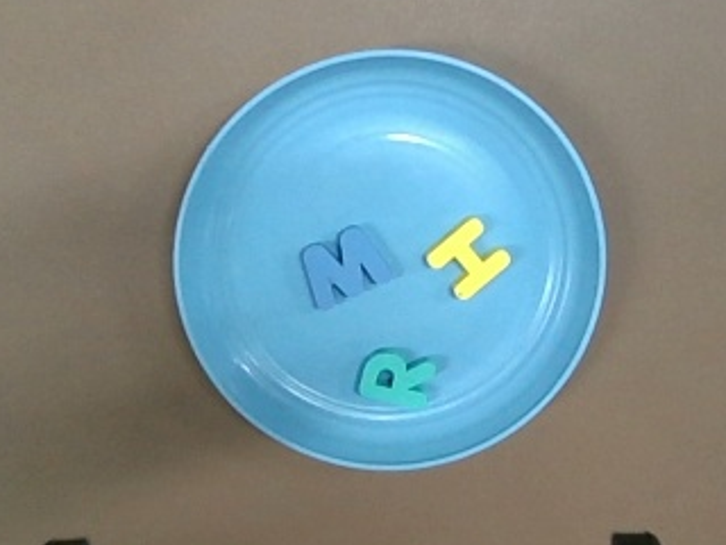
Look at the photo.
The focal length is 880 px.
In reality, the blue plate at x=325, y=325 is one hundred ninety-six millimetres wide.
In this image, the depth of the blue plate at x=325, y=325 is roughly four hundred twenty-three millimetres.
